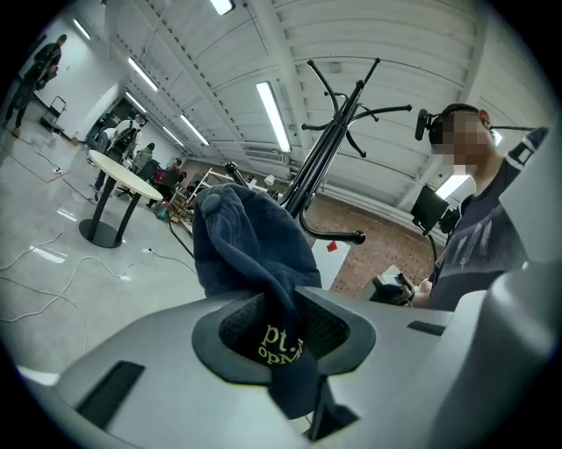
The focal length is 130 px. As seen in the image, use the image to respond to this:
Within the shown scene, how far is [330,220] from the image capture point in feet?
8.536

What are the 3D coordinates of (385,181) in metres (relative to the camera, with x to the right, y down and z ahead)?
(1.819, -0.703, 1.909)

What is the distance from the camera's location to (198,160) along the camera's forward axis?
4.569 m

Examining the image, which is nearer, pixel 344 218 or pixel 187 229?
pixel 344 218

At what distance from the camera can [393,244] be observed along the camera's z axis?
2061 millimetres

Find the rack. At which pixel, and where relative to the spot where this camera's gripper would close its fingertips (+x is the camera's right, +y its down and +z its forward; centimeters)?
[329,145], offset (10.0, -22.5, 15.1)

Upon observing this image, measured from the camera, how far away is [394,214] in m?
2.000

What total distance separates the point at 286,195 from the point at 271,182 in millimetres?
2615

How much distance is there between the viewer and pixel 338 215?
101.94 inches

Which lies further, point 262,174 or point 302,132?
point 262,174

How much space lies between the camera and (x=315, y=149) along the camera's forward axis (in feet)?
0.857

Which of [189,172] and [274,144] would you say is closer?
[274,144]

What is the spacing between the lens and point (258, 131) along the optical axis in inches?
98.29

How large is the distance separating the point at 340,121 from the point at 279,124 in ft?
5.877

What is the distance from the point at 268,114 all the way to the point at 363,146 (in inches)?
57.21

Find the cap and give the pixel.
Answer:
(248, 246)

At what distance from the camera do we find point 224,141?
326.9cm

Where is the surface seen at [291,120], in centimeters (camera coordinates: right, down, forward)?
(16.5, -168.0, 187.5)

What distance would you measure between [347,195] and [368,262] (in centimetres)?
131.6
